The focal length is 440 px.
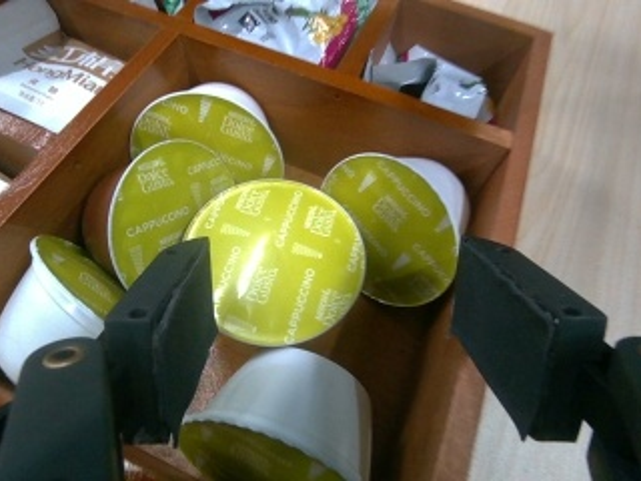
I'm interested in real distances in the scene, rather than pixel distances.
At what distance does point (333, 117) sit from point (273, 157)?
28 mm

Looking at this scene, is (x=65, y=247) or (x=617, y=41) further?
(x=617, y=41)

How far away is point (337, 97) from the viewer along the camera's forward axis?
14.8 cm

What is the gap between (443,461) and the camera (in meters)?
0.092

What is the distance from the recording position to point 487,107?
0.175m

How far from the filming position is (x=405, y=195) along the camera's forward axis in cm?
13.3

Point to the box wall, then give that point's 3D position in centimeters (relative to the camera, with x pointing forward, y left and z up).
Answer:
[487,181], at (15.1, -5.6, 2.0)

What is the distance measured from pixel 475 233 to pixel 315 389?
7.1 cm

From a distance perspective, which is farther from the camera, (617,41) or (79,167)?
(617,41)

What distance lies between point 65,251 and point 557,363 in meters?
0.122

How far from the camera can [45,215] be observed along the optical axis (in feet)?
0.390

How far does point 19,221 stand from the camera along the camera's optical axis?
0.112 m

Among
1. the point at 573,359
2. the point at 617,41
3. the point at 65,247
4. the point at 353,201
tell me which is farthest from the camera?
the point at 617,41

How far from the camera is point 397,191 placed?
134mm

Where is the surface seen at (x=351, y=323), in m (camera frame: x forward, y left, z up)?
(0.155, -0.011, -0.029)

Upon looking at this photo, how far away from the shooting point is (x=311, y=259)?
0.126 m

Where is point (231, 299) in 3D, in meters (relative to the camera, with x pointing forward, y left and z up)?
(0.117, 0.024, -0.016)

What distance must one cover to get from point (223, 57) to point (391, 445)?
14.1 cm
